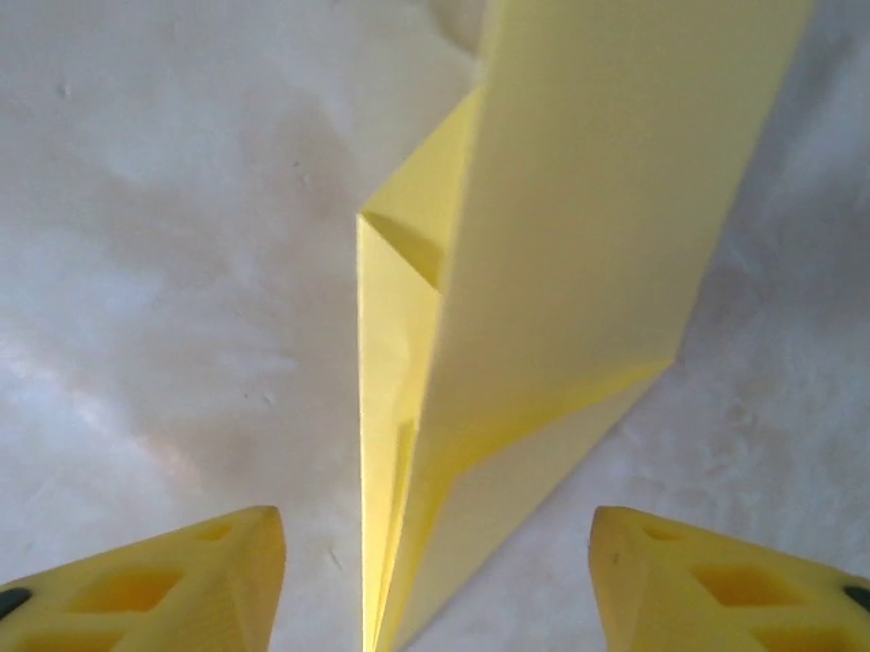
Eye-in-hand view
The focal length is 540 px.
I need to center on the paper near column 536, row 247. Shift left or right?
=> right
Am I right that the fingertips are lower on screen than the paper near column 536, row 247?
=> yes
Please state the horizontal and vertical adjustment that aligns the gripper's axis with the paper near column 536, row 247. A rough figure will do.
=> right 2 centimetres / up 3 centimetres
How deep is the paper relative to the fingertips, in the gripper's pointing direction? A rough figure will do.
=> 6 centimetres
